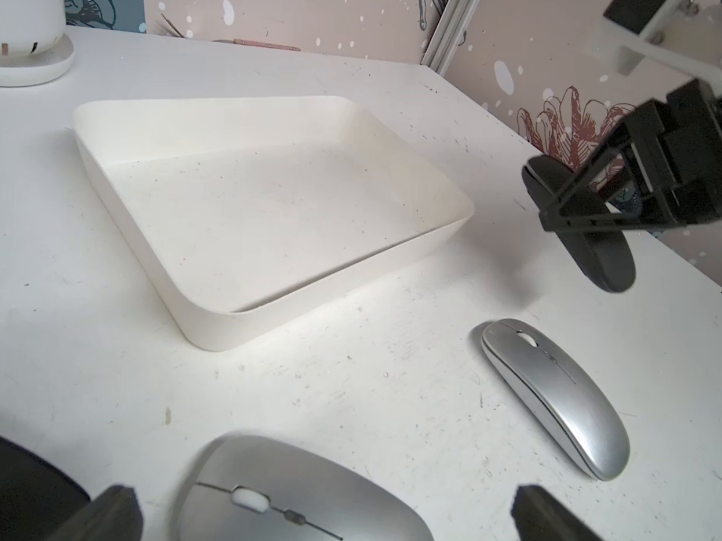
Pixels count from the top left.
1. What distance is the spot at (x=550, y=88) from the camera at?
Approx. 72.9 cm.
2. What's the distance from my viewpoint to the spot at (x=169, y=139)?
Approx. 29.4 cm.
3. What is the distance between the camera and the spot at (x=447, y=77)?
Approx. 86.1 cm.
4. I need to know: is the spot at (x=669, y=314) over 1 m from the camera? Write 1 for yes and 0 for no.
0
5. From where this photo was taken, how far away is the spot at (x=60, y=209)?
Approx. 23.0 cm.
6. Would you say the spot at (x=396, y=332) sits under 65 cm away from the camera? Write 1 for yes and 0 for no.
1
